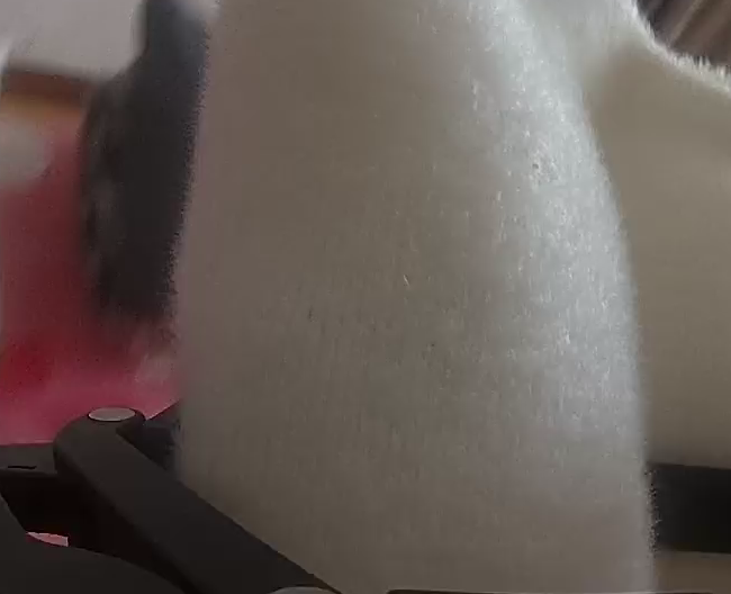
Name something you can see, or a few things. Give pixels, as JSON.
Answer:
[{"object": "white fluffy garment", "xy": [434, 159]}]

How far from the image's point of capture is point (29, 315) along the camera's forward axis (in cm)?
57.9

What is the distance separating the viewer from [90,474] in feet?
0.306

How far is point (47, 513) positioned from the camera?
0.098 meters

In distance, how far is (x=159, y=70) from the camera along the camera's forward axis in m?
0.559

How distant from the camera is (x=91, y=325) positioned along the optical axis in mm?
599

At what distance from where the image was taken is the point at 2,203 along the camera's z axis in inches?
24.87
